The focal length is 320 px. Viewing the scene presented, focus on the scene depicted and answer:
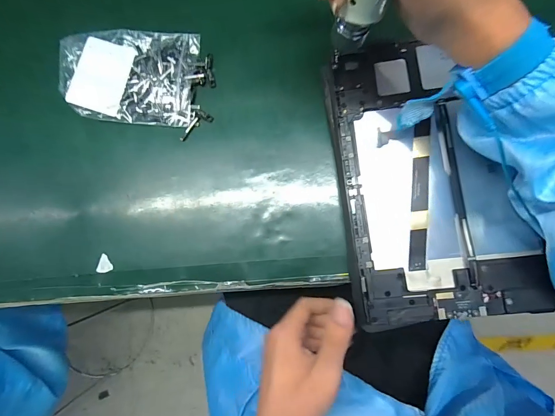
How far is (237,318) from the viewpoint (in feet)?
1.57

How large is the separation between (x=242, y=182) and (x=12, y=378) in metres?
0.55

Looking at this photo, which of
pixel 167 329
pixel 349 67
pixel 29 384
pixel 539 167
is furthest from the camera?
pixel 167 329

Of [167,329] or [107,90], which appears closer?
[107,90]

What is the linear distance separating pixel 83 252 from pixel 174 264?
0.10 m

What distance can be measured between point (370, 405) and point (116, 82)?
42.0 cm

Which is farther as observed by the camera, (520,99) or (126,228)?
(126,228)

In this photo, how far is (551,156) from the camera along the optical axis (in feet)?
0.63

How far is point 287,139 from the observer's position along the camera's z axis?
1.024 ft

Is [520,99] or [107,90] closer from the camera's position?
[520,99]

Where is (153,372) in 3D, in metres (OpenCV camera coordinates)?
(-0.412, 0.542, 1.031)

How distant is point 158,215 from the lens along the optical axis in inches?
12.24

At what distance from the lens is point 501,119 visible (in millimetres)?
214

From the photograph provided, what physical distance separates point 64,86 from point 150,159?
0.11m

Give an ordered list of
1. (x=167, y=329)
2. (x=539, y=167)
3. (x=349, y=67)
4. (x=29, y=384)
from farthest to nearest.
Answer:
(x=167, y=329) → (x=29, y=384) → (x=349, y=67) → (x=539, y=167)

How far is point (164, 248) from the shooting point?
310mm

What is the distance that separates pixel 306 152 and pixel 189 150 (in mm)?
117

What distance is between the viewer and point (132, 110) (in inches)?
12.29

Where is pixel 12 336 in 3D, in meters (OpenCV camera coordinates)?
(-0.448, 0.216, 0.514)

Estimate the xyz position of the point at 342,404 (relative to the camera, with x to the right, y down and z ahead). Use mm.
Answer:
(70, 213, 347)

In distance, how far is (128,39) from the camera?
318mm

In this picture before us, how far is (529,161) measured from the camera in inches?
7.87

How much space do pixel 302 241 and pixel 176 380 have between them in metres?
0.99
